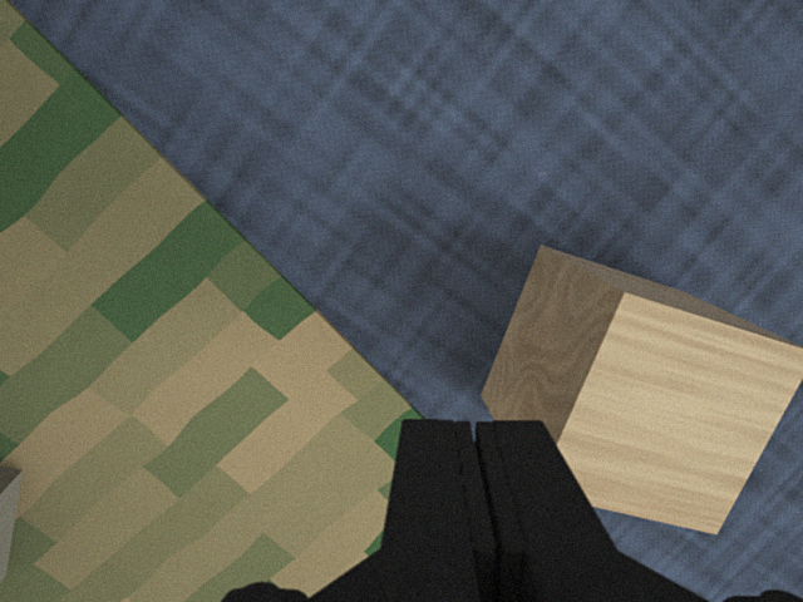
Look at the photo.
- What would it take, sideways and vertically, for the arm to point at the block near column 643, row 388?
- Right 3.4 cm; up 0.6 cm.
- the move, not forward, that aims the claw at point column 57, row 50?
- Left 8.0 cm; up 6.6 cm.
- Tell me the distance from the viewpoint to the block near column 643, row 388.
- Approximately 10.5 cm.
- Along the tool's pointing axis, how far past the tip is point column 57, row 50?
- Approximately 4.5 cm.
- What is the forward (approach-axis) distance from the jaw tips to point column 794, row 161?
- Approximately 6.8 cm.
